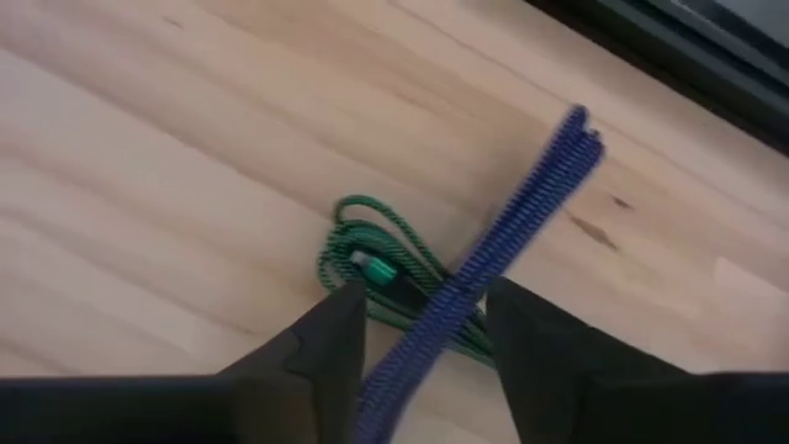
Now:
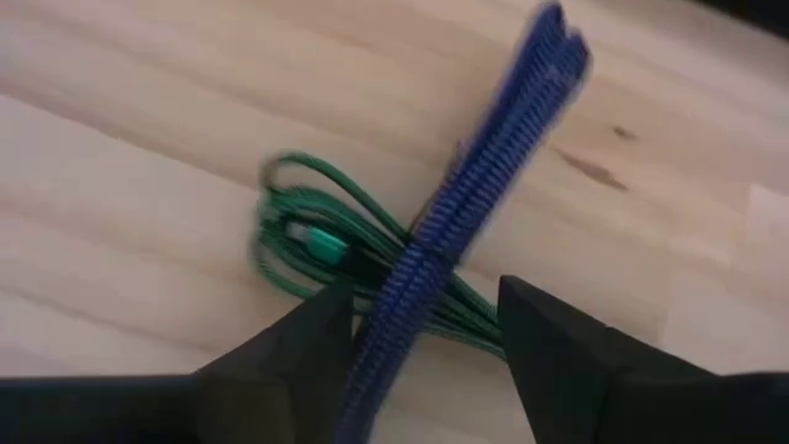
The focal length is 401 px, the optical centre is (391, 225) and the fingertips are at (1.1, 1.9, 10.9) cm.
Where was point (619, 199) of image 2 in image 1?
[610, 256]
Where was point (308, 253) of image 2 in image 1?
[363, 274]
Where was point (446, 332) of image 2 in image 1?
[462, 349]
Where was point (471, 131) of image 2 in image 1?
[507, 196]
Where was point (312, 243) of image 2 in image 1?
[368, 268]
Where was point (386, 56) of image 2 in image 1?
[441, 119]
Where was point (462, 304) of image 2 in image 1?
[478, 328]
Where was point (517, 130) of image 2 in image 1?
[542, 203]
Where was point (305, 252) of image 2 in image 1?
[361, 273]
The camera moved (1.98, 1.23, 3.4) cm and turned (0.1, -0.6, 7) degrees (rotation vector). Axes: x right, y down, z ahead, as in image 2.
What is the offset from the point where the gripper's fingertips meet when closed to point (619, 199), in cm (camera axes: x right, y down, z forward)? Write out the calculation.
In image 1: (610, 256)
Lens distortion: small
With the camera's turn undone = (610, 256) rotated by (-0.1, 0.6, -7) degrees = (618, 230)
Shift in y = 230 − 199 = 31 px
Pixels from centre = 230 − 225 = 5 px
Depth = (focal length × move down − pixels from centre × move ahead) ÷ shift = (401 × 1.23 − 5 × 3.4) ÷ 31 = (493.23 − 17) ÷ 31 = 476.23 ÷ 31 = 15.4 cm
Right of the camera = (x − centre x) × depth ÷ focal length = (619 − 391) × 15.4 ÷ 401 = 8.8 cm
Down from the camera = (y − centre y) × depth ÷ focal length = (199 − 225) × 15.4 ÷ 401 = -1.0 cm
From the fingertips = (right, down, depth) − fingertips = (8.8, -1.0, 15.4) − (1.1, 1.9, 10.9) = (7.7, -2.9, 4.5) cm
Is that point where the fingertips would close? no
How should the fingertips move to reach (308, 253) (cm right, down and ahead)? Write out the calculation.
In image 1: (363, 274)
Lens distortion: small
With the camera's turn undone = (363, 274) rotated by (-0.1, 0.6, -7) degrees = (373, 277)
Shift in x = 373 − 308 = 65 px
Pixels from centre = 373 − 391 = -18 px
Depth = (focal length × move right − pixels from centre × move ahead) ÷ shift = (401 × 1.98 − (-18) × 3.4) ÷ 65 = (793.98 − (-61.2)) ÷ 65 = 855.18 ÷ 65 = 13.2 cm
Right of the camera = (x − centre x) × depth ÷ focal length = (308 − 391) × 13.2 ÷ 401 = -2.7 cm
Down from the camera = (y − centre y) × depth ÷ focal length = (253 − 225) × 13.2 ÷ 401 = 0.9 cm
From the fingertips = (right, down, depth) − fingertips = (-2.7, 0.9, 13.2) − (1.1, 1.9, 10.9) = (-3.8, -1.0, 2.3) cm
Is that point where the fingertips would close? no
